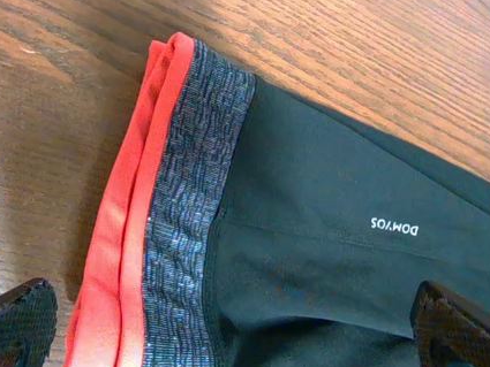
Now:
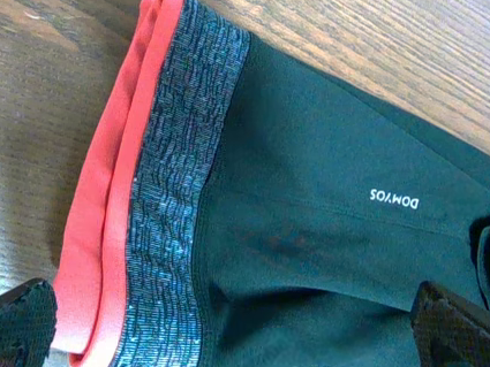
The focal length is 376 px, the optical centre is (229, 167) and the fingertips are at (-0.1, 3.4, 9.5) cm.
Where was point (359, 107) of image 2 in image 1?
[356, 139]
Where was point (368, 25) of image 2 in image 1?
[353, 50]
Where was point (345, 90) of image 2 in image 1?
[343, 124]
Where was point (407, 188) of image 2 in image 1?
[406, 215]
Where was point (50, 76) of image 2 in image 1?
[44, 108]
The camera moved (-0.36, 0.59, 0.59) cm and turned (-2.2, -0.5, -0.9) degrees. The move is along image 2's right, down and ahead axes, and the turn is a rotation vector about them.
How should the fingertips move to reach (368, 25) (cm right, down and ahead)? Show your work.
Match in image 1: (353, 50)
Lens distortion: small
With the camera's turn undone = (353, 50) rotated by (2.2, 0.5, 0.9) degrees = (360, 36)
Parallax in y = 36 − 25 = 11 px
Pixels from centre = 36 − 167 = -131 px
Depth = (focal length × move down − pixels from centre × move ahead) ÷ parallax = (376 × 0.59 − (-131) × 0.59) ÷ 11 = (221.84 − (-77.29)) ÷ 11 = 299.13 ÷ 11 = 27.2 cm
Right of the camera = (x − centre x) × depth ÷ focal length = (368 − 229) × 27.2 ÷ 376 = 10.1 cm
Down from the camera = (y − centre y) × depth ÷ focal length = (25 − 167) × 27.2 ÷ 376 = -10.3 cm
Offset = (right, down, depth) − fingertips = (10.1, -10.3, 27.2) − (-0.1, 3.4, 9.5) = (10.2, -13.7, 17.7) cm
Between the fingers? no
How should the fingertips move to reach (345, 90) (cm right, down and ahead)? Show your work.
Match in image 1: (343, 124)
Lens distortion: too large to triangulate
Estimated depth ≈ 24.0 cm
Right of the camera = (x − centre x) × depth ÷ focal length = (345 − 229) × 24.0 ÷ 376 = 7.4 cm
Down from the camera = (y − centre y) × depth ÷ focal length = (90 − 167) × 24.0 ÷ 376 = -4.9 cm
Offset = (right, down, depth) − fingertips = (7.4, -4.9, 24.0) − (-0.1, 3.4, 9.5) = (7.5, -8.3, 14.5) cm
Between the fingers? no
